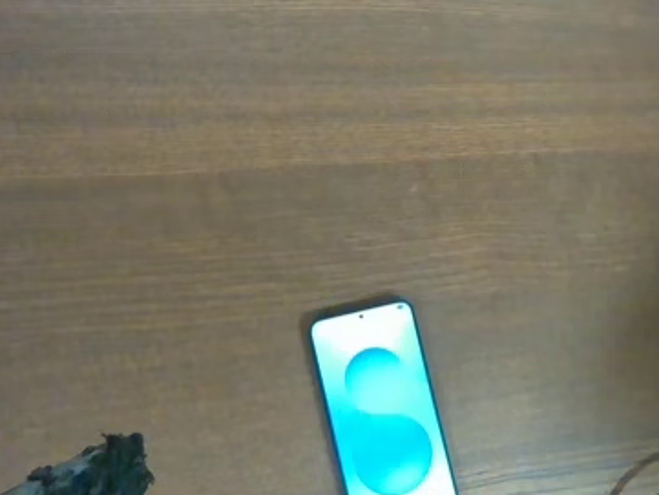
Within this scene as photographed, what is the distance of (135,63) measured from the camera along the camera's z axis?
0.446 meters

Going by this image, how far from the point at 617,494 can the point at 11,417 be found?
0.421m

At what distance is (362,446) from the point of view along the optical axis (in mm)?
400

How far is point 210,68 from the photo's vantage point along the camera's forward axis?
45.0cm

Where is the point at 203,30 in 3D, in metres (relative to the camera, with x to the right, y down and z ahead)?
(-0.088, -0.157, 0.455)

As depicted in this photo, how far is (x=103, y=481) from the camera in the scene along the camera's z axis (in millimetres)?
92

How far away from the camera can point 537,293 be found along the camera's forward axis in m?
0.441

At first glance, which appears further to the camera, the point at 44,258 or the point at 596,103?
the point at 596,103

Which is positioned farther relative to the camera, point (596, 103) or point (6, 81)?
point (596, 103)

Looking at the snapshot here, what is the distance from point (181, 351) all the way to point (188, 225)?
85 millimetres

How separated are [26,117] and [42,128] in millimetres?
12

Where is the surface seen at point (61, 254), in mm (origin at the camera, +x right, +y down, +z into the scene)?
(-171, 5, 417)

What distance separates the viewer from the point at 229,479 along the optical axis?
1.307ft

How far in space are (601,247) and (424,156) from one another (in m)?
0.162

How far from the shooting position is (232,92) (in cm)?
44.9

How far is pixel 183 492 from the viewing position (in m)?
0.395

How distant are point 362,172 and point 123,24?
19.5 centimetres

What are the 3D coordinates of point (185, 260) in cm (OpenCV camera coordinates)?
(-9.5, 0.9, 42.3)

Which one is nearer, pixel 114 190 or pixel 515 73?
pixel 114 190

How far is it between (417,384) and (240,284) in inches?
5.56

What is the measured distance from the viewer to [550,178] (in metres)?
0.460
